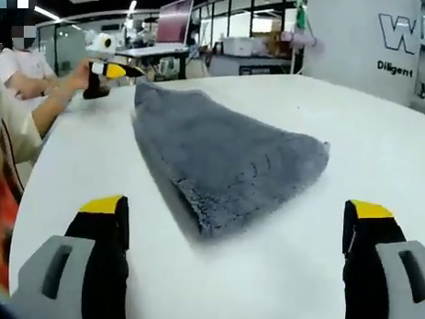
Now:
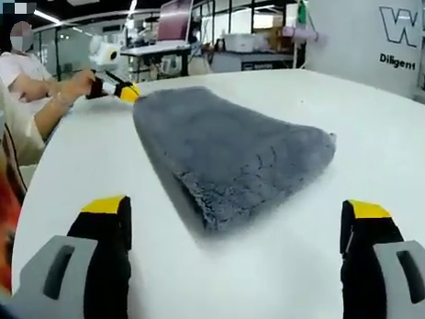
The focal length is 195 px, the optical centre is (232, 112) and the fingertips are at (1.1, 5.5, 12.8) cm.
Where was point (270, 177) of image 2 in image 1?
[264, 185]
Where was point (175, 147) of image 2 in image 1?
[172, 151]
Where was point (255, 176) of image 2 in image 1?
[250, 184]
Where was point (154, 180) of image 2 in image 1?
[151, 184]
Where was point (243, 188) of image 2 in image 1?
[237, 196]
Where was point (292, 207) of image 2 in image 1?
[285, 214]
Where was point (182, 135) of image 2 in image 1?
[178, 140]
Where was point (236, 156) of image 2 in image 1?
[231, 163]
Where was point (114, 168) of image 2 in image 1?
[111, 170]
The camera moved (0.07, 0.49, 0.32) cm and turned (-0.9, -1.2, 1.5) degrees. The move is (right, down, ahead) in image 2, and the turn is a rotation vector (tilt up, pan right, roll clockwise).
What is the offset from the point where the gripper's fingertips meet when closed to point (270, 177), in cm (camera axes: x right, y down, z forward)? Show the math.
In image 1: (264, 185)
Lens distortion: small
Corrected for the turn = (264, 185) rotated by (0.9, 1.2, -1.5) degrees = (270, 181)
Disparity in y = 181 - 177 = 4 px, too small to triangulate
Estimated depth: about 15.3 cm
Right of the camera: about 3.2 cm
Down from the camera: about 5.4 cm
From the fingertips = (right, down, depth) - fingertips = (3.2, 5.4, 15.3) - (1.1, 5.5, 12.8) = (2.1, -0.1, 2.5) cm
Is that point where the fingertips would close? no
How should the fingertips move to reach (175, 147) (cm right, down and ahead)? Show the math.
In image 1: (172, 151)
Lens distortion: small
Corrected for the turn = (172, 151) rotated by (0.9, 1.2, -1.5) degrees = (178, 149)
Disparity in x = 178 - 175 = 3 px, too small to triangulate
Estimated depth: about 19.3 cm
Right of the camera: about -5.8 cm
Down from the camera: about 3.6 cm
From the fingertips = (right, down, depth) - fingertips = (-5.8, 3.6, 19.3) - (1.1, 5.5, 12.8) = (-6.9, -1.9, 6.5) cm
Is that point where the fingertips would close? no
